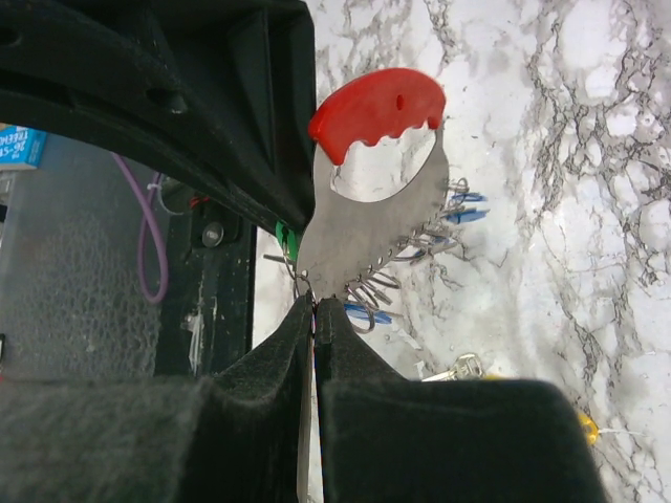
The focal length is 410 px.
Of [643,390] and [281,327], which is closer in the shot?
[281,327]

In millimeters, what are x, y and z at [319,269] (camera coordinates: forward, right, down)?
(155, -7, 6)

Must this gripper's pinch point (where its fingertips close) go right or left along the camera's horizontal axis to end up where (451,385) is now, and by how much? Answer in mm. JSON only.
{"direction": "right", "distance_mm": 16}

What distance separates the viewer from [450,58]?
0.422 meters

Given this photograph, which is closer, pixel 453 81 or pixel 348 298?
pixel 348 298

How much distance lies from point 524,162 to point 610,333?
0.157 metres

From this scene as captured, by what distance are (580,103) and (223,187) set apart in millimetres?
354

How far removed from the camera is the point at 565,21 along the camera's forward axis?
381mm

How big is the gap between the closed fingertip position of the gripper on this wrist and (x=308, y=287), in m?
0.008

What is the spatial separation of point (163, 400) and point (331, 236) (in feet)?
0.408

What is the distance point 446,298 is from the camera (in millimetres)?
362

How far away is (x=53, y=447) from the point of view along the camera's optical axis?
31 mm

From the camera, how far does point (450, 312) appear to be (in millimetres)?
358

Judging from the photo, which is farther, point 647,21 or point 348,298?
point 647,21

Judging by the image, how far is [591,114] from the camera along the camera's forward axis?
0.351 metres

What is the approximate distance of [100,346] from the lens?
1.702ft

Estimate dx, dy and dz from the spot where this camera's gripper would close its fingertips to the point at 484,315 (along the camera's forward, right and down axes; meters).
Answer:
(0.196, 0.130, 0.034)

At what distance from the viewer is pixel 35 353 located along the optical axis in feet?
1.867

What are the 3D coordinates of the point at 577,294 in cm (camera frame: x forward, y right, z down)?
(32.1, 18.8, 3.3)

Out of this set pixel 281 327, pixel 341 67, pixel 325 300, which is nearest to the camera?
pixel 281 327

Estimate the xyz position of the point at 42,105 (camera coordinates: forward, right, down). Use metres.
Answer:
(0.094, -0.068, -0.034)

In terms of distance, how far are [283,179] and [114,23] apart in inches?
2.42

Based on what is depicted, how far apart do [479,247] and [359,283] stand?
0.728 feet

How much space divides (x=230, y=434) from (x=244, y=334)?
416mm

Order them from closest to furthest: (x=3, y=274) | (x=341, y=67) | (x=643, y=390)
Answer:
(x=643, y=390)
(x=341, y=67)
(x=3, y=274)

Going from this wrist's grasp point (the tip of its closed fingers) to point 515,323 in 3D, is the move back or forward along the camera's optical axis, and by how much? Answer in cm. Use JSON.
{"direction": "forward", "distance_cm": 18.5}

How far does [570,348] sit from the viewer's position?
31.4cm
